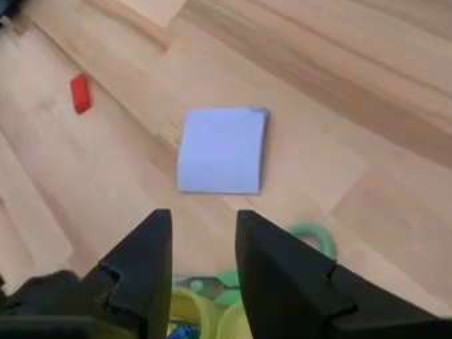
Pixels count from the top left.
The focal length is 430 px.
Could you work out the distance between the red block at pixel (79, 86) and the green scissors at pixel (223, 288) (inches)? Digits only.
11.9
